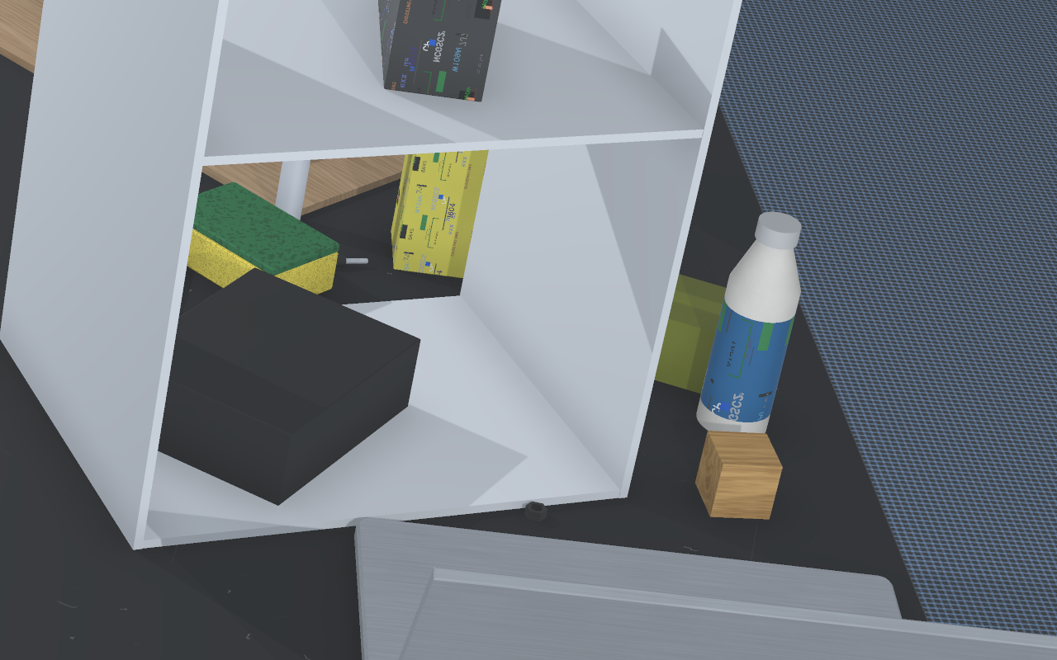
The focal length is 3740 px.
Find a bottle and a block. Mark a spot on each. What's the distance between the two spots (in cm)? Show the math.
Bottle: pixel (753, 331), depth: about 257.2 cm
Block: pixel (738, 474), depth: about 250.6 cm
Difference across the image: about 9.7 cm
Depth difference = 257.2 - 250.6 = 6.6 cm
Total distance = sqrt(difference across the image^2 + depth difference^2) = sqrt(9.7^2 + 6.6^2) = 11.7 cm
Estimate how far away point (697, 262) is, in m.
2.84
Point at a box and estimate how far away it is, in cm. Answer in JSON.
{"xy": [279, 384], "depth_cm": 244.5}
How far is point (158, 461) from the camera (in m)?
2.44
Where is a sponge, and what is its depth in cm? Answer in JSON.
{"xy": [257, 241], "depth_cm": 265.8}
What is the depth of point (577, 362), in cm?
255.7
